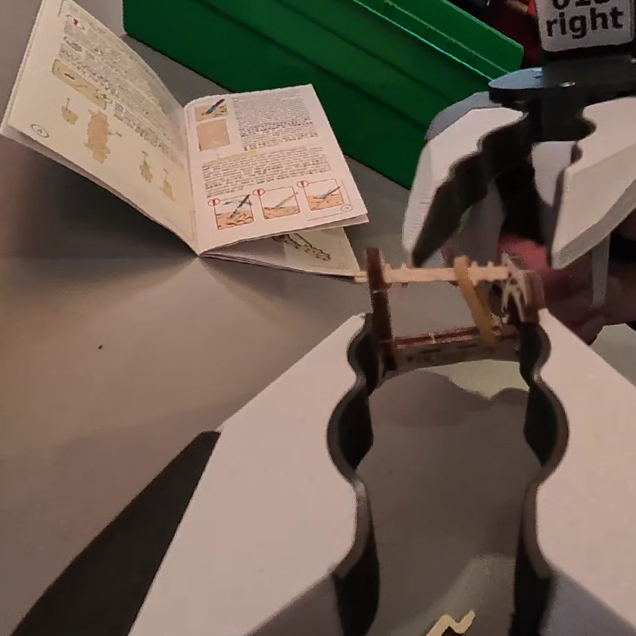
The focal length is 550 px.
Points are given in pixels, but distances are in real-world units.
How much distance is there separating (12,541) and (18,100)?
177 millimetres

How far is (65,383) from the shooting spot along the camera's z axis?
22.4 centimetres

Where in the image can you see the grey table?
[2, 389]

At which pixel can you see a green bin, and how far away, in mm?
[288,18], 417 mm

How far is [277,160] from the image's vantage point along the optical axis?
350mm

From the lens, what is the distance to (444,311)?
329 millimetres

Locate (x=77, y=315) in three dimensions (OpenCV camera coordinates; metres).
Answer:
(-0.089, 0.002, 0.251)

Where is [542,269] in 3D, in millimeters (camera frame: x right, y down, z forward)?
(94, -19, 215)

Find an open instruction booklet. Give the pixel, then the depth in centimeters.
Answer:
(188,139), 38.7 centimeters

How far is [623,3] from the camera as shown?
0.696 ft

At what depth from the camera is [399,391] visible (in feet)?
0.878

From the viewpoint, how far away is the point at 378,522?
0.208m

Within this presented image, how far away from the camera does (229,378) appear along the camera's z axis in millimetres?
245

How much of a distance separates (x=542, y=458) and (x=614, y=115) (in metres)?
0.134

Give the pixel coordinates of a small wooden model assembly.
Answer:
(452, 311)

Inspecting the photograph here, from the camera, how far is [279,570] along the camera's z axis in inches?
2.75
